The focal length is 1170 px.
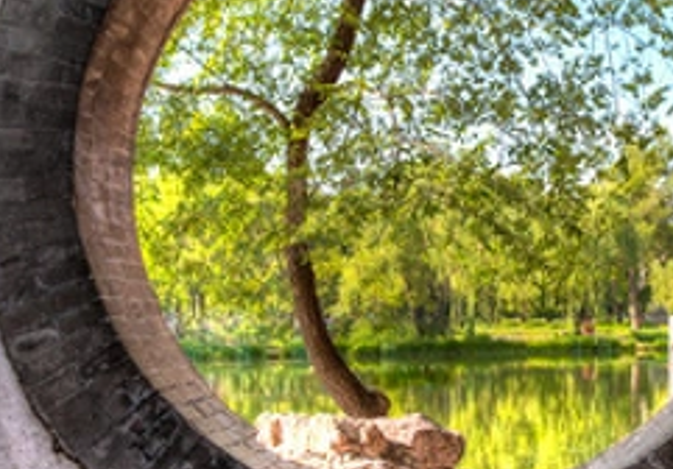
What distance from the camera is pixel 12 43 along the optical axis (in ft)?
13.3

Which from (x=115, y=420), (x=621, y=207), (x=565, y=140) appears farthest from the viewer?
(x=621, y=207)

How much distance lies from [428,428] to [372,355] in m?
22.4

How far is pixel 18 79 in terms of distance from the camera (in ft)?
13.3

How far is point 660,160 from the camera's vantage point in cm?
1027

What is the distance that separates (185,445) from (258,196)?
21.0 feet

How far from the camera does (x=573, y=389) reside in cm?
2442

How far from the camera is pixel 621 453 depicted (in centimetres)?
407

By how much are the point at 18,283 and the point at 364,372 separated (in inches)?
757

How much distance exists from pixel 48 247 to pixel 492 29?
614 centimetres

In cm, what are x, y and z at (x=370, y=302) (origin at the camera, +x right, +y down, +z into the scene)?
(33, 64, 1113)

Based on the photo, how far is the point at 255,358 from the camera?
105 ft

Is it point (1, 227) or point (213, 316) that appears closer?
point (1, 227)

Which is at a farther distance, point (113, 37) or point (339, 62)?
point (339, 62)

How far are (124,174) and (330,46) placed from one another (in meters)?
5.62

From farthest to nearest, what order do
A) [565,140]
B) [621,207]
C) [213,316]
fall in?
[213,316], [621,207], [565,140]

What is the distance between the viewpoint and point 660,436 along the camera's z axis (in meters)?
3.92

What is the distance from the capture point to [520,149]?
954cm

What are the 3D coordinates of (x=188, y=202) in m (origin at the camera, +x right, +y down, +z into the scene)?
(-1.30, -0.30, 10.61)

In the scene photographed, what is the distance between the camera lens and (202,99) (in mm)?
10388

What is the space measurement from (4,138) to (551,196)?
622cm

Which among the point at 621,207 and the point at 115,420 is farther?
the point at 621,207

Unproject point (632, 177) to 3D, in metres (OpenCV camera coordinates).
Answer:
(2.63, -0.50, 10.22)
